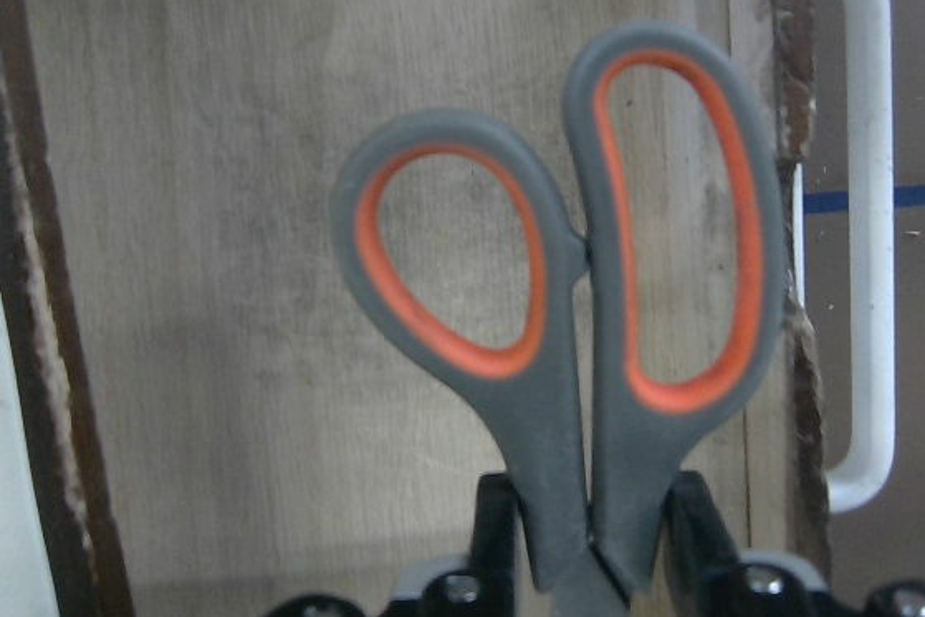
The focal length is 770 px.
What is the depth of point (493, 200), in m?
0.25
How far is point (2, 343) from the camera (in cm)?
15.7
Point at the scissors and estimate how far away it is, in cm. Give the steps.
Location: (593, 545)
Opposite edges: (466, 402), (781, 218)
Apparent size = sqrt((781 - 466)^2 + (402 - 218)^2) = 365 px
Real size: about 6.7 cm
Depth = focal length * real size / apparent size = 770 * 6.7 / 365 = 14.1 cm
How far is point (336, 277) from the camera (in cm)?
24.6
